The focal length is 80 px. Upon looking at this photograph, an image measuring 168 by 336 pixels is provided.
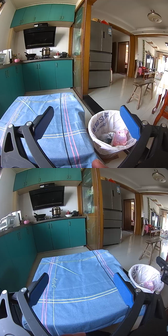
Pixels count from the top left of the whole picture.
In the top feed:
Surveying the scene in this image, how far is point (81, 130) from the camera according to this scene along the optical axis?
30.5 cm

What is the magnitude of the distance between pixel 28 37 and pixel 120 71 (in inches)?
204.88

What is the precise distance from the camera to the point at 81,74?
4.774ft

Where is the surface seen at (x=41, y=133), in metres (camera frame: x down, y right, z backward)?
(0.058, -0.051, -0.070)

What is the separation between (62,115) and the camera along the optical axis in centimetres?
40.1

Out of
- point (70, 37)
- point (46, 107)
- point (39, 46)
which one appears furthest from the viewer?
point (70, 37)

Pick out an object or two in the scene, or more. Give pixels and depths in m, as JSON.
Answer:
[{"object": "trash", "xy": [119, 138], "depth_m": 0.340}, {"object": "lined bin", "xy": [101, 129], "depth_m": 0.446}]

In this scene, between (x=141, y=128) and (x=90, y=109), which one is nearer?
(x=141, y=128)

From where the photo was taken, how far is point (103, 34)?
1.773 metres

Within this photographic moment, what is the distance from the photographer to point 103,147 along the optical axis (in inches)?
9.03

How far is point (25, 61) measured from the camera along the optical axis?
1434 mm

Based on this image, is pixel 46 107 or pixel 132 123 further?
pixel 46 107

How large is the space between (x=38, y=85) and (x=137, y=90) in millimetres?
2708

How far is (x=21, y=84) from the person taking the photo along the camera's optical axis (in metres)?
1.383

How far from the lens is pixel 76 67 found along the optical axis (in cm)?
171.5

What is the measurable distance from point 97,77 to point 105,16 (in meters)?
2.363

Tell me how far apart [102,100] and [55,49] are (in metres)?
1.895

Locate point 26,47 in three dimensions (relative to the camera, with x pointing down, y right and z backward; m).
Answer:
(-1.033, -1.651, -1.670)
